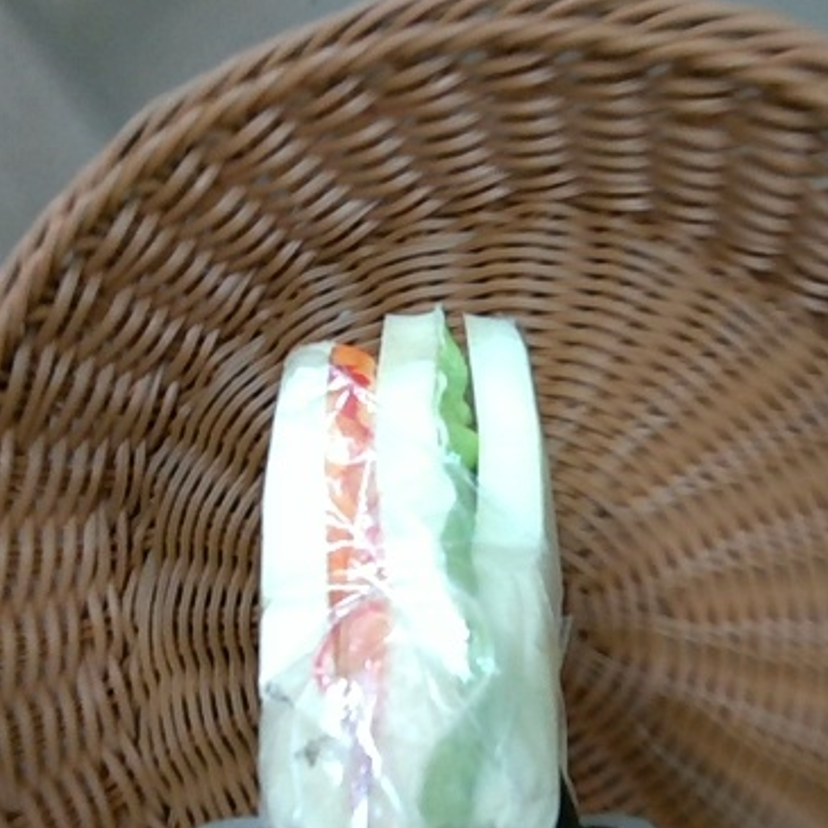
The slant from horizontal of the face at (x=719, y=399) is 5 deg.
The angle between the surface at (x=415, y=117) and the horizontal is 58 deg.
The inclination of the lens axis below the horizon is 75 deg.
